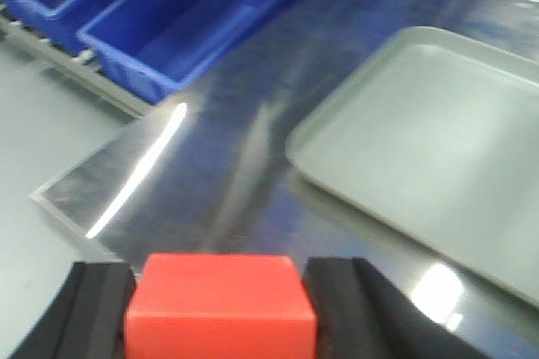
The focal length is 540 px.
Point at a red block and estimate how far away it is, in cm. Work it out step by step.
Position in the image: (221, 325)
Opposite edges: (126, 341), (315, 341)
Size in pixels = 315 − 126 = 189 px
Physical size ≈ 3.2 cm
Depth = focal length × physical size ÷ size in pixels = 540 × 3.2 ÷ 189 = 9.1 cm
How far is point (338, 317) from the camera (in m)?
0.094
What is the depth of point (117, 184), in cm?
43.5
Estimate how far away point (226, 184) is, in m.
0.428
